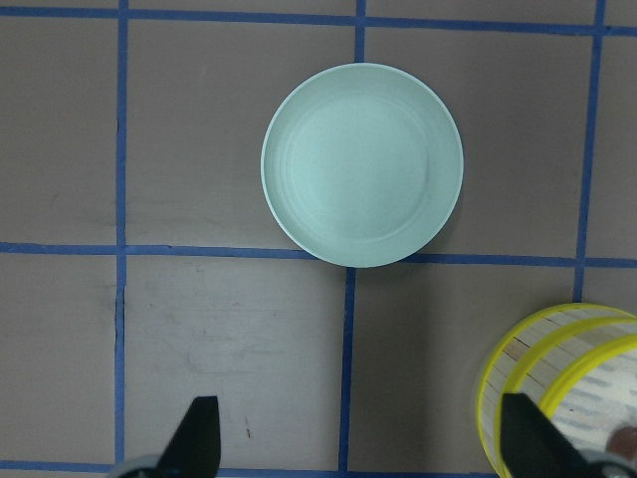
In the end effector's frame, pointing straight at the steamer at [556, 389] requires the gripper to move down.
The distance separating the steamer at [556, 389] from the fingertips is 28 centimetres.
